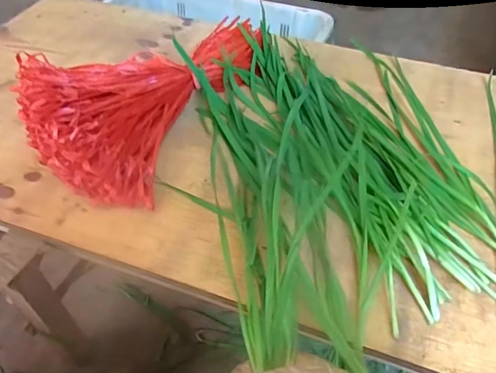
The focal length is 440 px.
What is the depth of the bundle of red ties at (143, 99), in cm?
54.0
